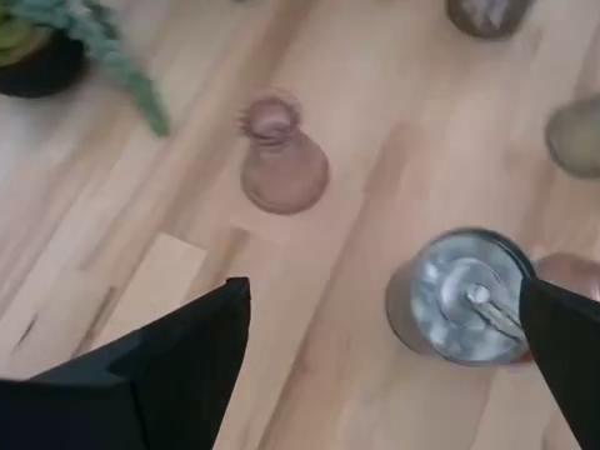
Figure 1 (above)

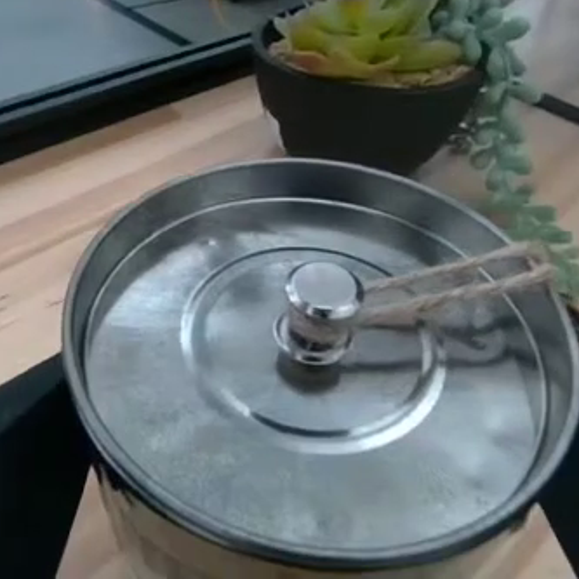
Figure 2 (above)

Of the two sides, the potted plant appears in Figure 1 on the left.
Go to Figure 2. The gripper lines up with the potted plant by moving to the right.
